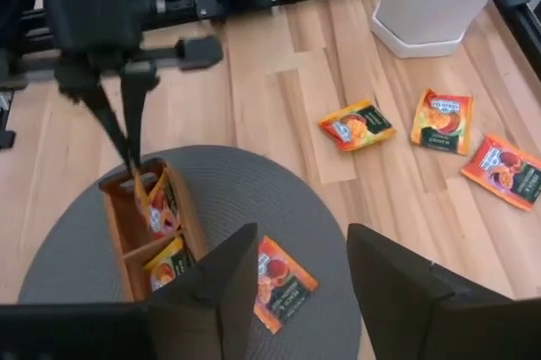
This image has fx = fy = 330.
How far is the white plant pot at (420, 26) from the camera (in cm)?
40.7
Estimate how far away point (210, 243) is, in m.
0.36
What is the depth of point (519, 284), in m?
0.32
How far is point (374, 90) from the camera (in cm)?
42.2
